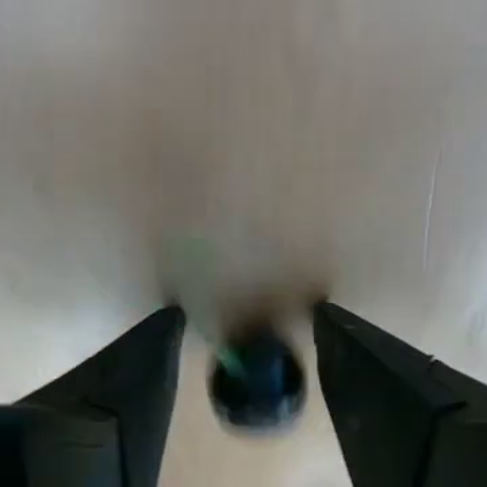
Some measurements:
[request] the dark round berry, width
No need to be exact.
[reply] Around 27 millimetres
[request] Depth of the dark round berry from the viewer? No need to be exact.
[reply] Around 119 millimetres
